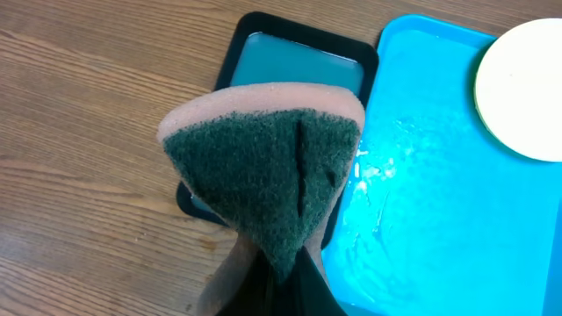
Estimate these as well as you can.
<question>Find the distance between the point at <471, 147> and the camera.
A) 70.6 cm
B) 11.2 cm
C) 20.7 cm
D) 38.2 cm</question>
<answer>D</answer>
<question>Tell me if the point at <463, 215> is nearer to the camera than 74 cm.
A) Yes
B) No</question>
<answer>A</answer>
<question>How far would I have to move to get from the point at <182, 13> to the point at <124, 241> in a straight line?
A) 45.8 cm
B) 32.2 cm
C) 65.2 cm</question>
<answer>B</answer>
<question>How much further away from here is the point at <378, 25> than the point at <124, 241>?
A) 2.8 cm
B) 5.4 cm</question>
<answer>B</answer>
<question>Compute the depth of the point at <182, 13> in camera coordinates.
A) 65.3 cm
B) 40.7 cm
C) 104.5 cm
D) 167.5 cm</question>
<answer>B</answer>
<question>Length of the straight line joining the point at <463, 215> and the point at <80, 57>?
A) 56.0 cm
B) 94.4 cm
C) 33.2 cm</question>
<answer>A</answer>
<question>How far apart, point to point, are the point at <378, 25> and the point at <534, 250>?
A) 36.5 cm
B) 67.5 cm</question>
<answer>A</answer>
